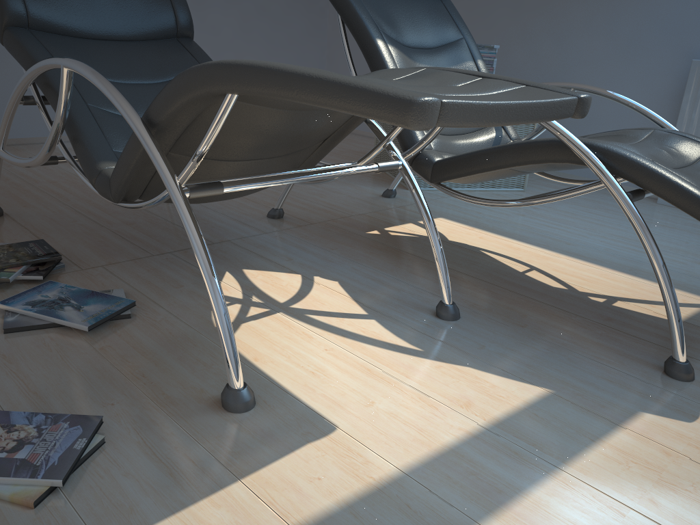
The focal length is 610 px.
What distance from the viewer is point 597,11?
12.1 feet

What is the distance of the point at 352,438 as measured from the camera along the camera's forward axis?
124cm

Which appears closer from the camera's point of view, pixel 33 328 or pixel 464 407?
pixel 464 407

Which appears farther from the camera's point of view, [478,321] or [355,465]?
[478,321]

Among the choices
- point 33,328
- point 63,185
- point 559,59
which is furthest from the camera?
point 559,59

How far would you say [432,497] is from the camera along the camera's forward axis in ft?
3.60

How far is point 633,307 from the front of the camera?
201cm

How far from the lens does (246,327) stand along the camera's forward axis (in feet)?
5.52

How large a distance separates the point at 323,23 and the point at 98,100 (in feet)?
12.2

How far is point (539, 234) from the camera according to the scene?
275cm

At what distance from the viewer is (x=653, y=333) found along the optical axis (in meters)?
1.83

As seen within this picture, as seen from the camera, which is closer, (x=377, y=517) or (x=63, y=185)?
(x=377, y=517)

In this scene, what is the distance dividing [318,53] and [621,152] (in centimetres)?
413

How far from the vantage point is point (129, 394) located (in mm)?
1338

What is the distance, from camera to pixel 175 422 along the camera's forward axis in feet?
4.11

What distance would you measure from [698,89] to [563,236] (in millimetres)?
1328

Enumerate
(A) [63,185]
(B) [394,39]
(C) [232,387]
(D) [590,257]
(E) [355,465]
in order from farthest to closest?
(A) [63,185]
(D) [590,257]
(B) [394,39]
(C) [232,387]
(E) [355,465]

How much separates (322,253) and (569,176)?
2.37 m

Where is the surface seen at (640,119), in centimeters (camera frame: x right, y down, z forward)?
(174, -85, 362)

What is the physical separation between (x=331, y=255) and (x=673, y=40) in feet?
8.26

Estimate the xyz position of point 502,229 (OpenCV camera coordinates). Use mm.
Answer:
(704, -153, 2792)

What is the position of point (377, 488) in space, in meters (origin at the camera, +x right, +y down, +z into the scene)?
(0.05, 0.41, 1.11)

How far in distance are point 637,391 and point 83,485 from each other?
4.14 ft
